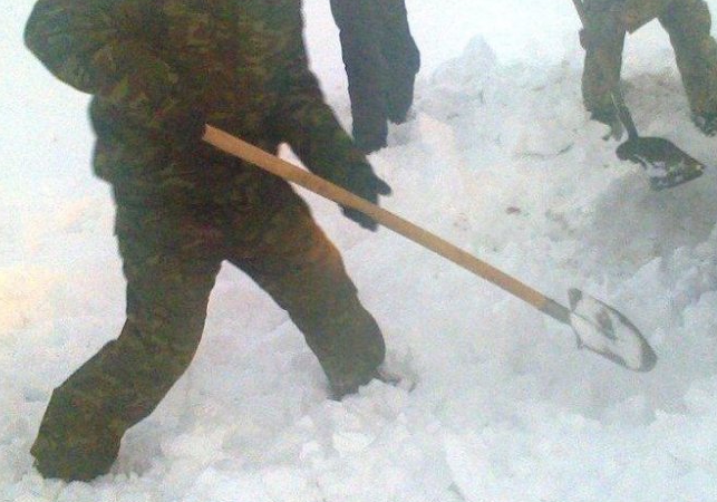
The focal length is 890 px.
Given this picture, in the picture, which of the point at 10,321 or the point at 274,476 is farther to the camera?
the point at 10,321

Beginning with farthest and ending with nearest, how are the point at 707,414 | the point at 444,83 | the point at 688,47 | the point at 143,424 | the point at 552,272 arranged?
the point at 444,83, the point at 688,47, the point at 552,272, the point at 143,424, the point at 707,414

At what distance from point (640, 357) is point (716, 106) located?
7.36ft

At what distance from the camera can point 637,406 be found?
2796 millimetres

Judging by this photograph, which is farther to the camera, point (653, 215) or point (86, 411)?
point (653, 215)

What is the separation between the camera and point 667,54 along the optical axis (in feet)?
18.6

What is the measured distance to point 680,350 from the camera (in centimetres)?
310

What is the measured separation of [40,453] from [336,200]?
3.81 ft

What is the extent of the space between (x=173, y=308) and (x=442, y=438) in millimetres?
896

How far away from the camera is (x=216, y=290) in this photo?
4.16 metres

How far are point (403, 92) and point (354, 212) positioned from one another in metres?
2.52

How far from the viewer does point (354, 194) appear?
2.84 meters

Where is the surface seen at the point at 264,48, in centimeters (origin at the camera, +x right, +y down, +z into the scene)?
(-27, -59, 260)

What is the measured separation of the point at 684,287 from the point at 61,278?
280 cm

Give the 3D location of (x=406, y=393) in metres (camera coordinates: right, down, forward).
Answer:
(0.17, 0.49, 3.08)

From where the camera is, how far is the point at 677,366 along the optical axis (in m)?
3.05

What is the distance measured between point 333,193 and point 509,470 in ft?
3.16

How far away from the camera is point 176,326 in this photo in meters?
2.70

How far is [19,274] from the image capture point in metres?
4.34

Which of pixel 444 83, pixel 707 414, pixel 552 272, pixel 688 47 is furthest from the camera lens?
pixel 444 83

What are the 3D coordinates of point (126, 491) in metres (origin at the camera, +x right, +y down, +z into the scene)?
(-0.68, 0.70, 2.69)

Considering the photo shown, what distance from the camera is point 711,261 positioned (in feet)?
11.8

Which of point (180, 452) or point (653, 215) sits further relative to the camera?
point (653, 215)
